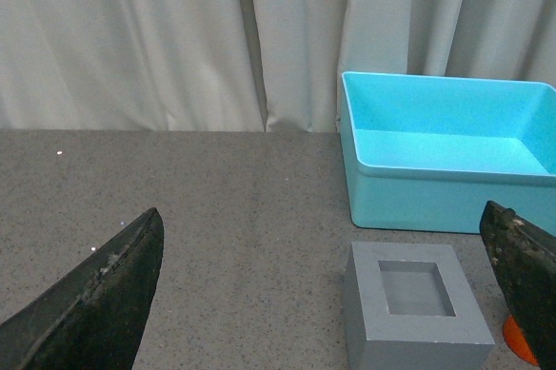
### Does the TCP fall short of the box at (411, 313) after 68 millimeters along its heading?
yes

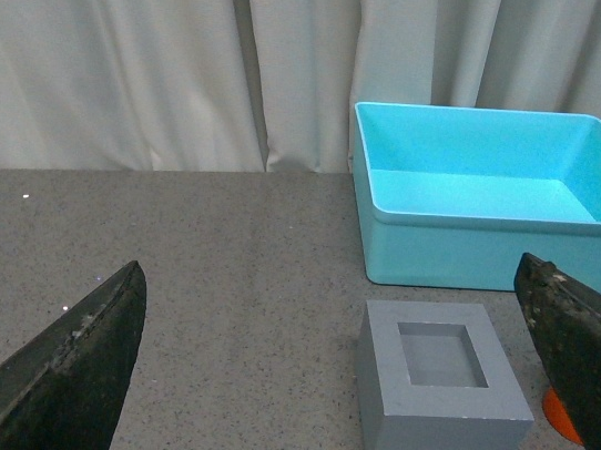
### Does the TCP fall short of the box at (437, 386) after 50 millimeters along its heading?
yes

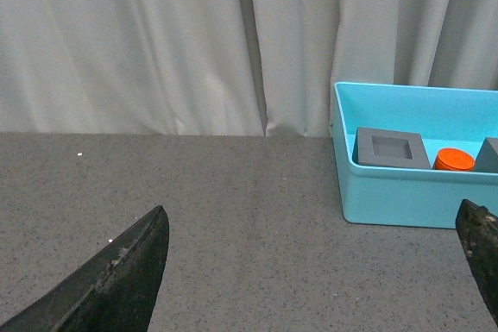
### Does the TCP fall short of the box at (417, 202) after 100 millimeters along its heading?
yes

